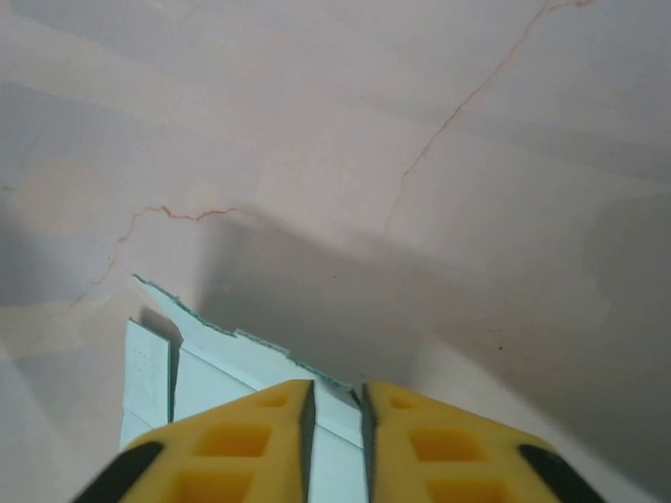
how far away is the paper box near [210, 372] from the camera in this shot
I need it in inches. A rough figure will do. Reply in plain English.

The paper box near [210, 372] has a depth from the camera of 6 inches.

closer one? the spot at [547, 436] / the spot at [375, 49]
Reply in plain English.

Of the spot at [547, 436] and the spot at [375, 49], the one in front from the camera's view is the spot at [547, 436].

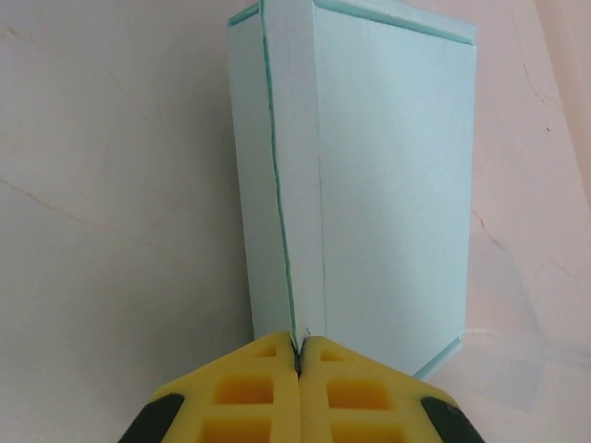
how far away is the spot at [307, 197] from the camera in this shot
I need it in inches. A rough figure will do. Reply in plain English.

The spot at [307, 197] has a depth from the camera of 4 inches.

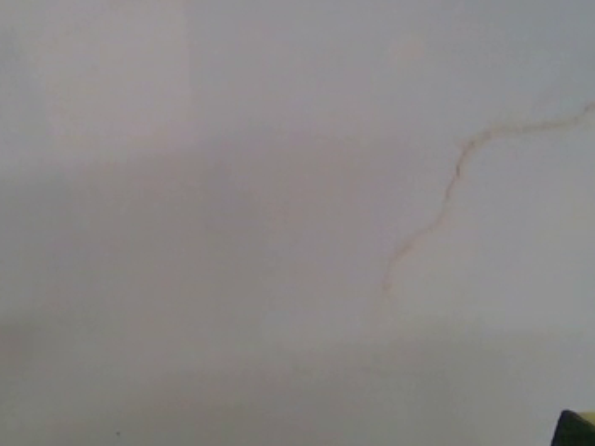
how far away is the pale table near [208, 134] from the camera in this shot
I need it in inches. A rough figure will do. Reply in plain English.

The pale table near [208, 134] has a depth from the camera of 9 inches.

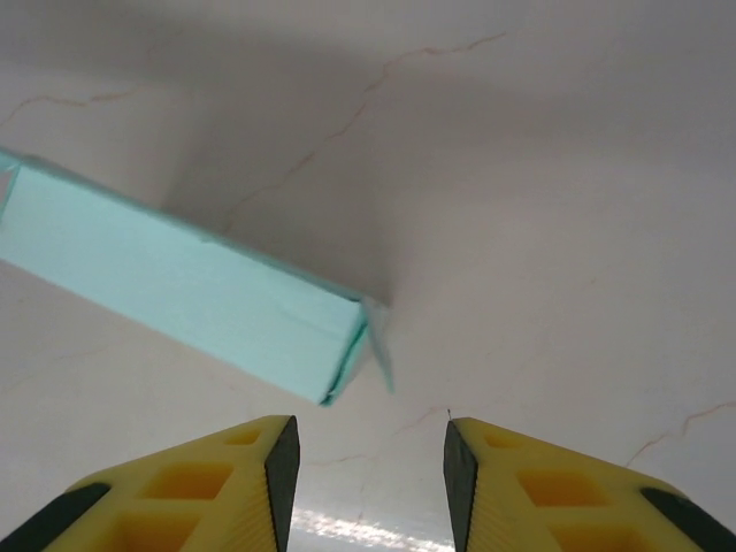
how far away is the paper box near [184, 282] from the camera in this shot
I need it in inches. A rough figure will do. Reply in plain English.

The paper box near [184, 282] has a depth from the camera of 7 inches.

